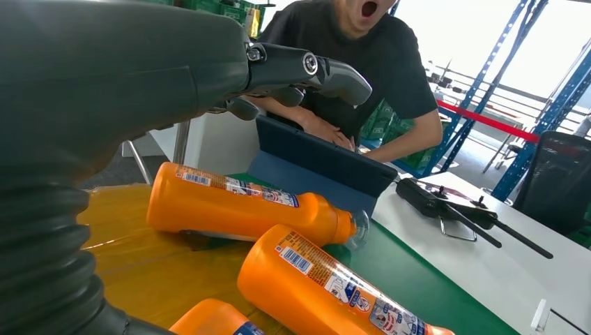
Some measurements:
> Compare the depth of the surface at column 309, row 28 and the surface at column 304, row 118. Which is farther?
The surface at column 304, row 118.
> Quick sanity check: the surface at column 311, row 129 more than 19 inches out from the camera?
Yes.
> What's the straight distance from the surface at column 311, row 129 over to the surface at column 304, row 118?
1.6 inches.
